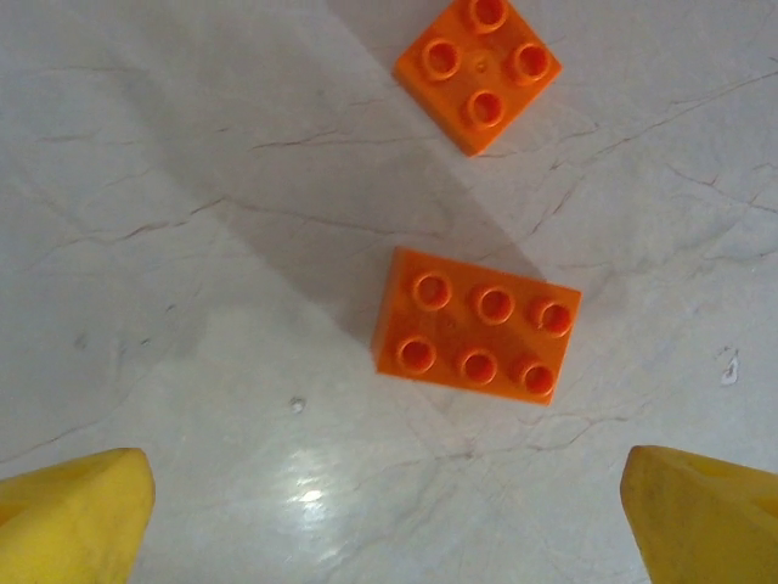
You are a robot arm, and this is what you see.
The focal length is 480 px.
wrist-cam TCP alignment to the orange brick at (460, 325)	2 centimetres to the right, 1 centimetre up.
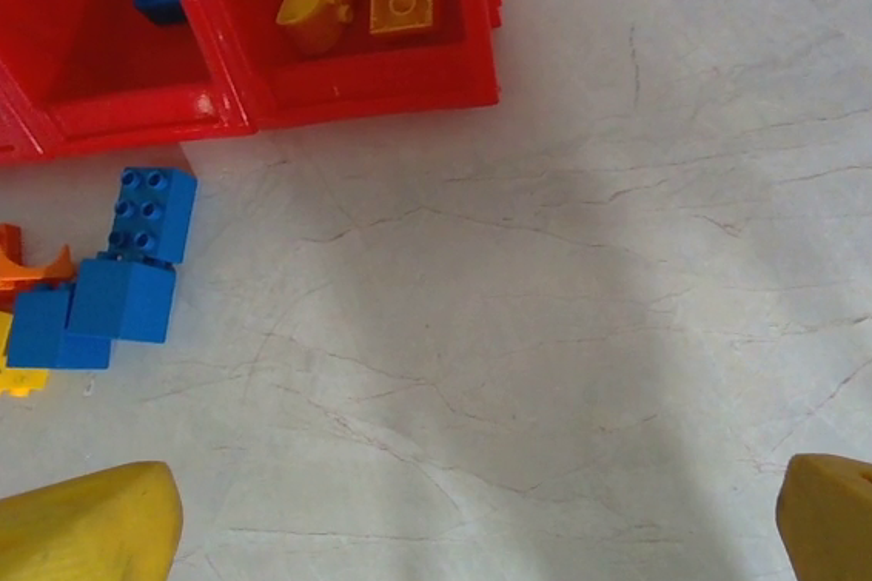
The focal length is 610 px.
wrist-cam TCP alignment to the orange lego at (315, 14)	8 centimetres to the left, 5 centimetres up.
